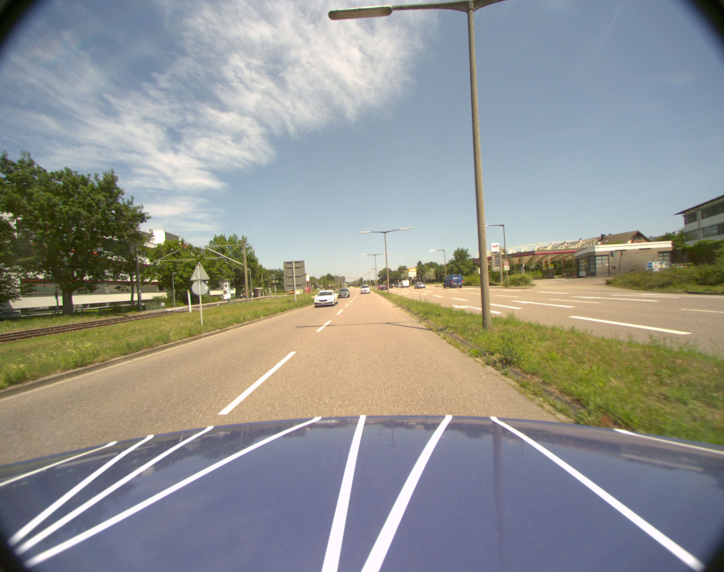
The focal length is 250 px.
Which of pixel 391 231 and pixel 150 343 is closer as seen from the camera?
pixel 150 343

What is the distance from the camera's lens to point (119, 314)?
25.1 m

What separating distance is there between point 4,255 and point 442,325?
29661mm

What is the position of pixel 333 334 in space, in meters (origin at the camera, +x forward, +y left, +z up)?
(9.36, 1.11, -1.67)

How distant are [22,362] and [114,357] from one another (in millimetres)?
1749

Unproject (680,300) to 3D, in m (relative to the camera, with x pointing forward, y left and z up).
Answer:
(12.02, -15.00, -0.55)

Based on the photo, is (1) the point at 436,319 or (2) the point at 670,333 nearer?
(2) the point at 670,333

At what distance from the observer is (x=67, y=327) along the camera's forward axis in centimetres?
1726

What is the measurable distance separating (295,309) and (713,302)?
22.8 metres

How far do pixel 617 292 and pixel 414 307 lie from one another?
53.0 feet

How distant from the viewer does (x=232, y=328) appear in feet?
36.6

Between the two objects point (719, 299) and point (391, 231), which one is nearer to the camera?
point (719, 299)

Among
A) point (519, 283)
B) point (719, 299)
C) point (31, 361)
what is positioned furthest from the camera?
point (519, 283)

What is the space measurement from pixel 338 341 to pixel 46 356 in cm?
745

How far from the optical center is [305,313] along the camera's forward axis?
18.3 m

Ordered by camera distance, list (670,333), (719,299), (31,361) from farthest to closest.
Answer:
(719,299) → (670,333) → (31,361)

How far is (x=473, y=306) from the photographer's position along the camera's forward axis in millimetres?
15664

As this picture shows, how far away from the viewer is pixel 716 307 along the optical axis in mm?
9556

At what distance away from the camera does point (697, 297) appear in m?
13.3

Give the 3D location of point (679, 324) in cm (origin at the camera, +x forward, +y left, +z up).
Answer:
(744, -926, -104)

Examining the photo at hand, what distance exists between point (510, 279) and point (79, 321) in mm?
46564

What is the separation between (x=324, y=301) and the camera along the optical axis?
22.1 meters

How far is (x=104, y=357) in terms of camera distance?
6.28 metres
